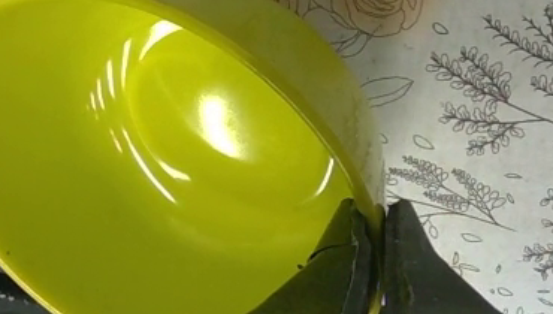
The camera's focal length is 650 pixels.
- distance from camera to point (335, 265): 10.1cm
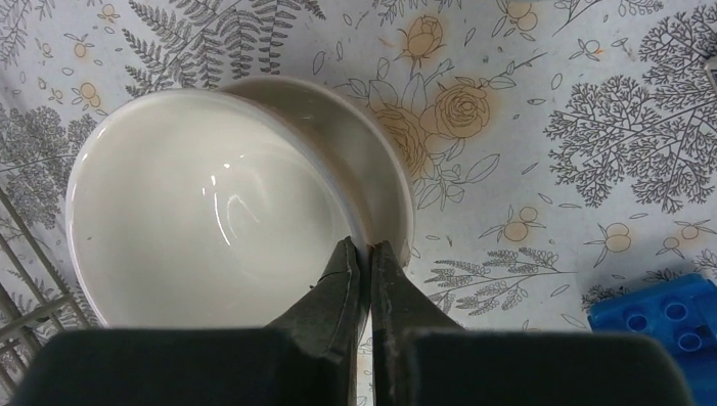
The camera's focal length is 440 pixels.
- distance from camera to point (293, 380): 3.8cm
